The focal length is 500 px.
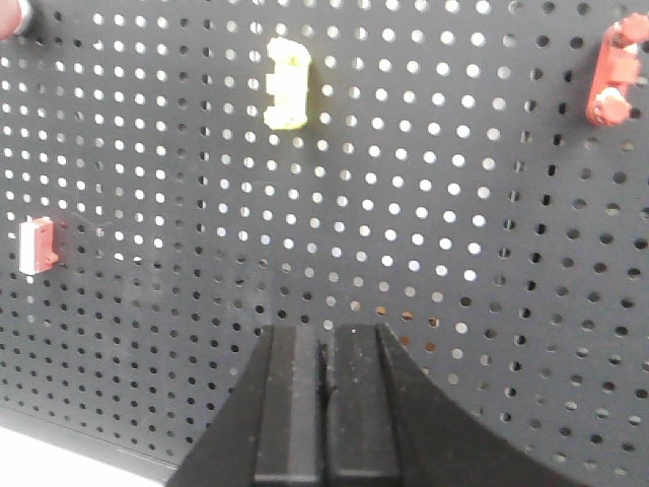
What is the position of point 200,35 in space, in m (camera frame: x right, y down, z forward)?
(-0.078, -0.121, 0.318)

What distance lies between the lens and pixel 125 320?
14.63 inches

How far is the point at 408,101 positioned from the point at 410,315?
0.13 metres

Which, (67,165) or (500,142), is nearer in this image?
(500,142)

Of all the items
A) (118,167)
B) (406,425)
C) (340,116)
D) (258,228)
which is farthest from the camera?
(118,167)

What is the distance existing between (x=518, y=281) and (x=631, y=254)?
0.188ft

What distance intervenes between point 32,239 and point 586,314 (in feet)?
1.19

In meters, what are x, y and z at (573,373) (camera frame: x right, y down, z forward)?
(0.140, 0.083, 0.285)

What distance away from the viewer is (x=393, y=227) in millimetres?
300

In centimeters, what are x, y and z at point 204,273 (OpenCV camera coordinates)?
(-8.2, 3.2, 34.4)

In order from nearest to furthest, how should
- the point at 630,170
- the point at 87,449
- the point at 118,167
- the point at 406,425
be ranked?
the point at 406,425 → the point at 630,170 → the point at 118,167 → the point at 87,449

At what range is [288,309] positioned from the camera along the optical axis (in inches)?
12.97

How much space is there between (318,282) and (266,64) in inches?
5.48

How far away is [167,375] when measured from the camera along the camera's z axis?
369 mm

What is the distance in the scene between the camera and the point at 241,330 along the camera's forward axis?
34.2cm

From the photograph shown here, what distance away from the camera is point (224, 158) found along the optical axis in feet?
1.08

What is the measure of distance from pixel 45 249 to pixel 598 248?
1.198 feet

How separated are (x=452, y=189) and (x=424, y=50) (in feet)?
0.26

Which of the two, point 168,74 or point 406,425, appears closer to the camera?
point 406,425

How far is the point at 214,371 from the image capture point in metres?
0.35

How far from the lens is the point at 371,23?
0.29 meters

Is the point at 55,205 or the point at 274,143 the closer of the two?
the point at 274,143

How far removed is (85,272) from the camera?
375mm
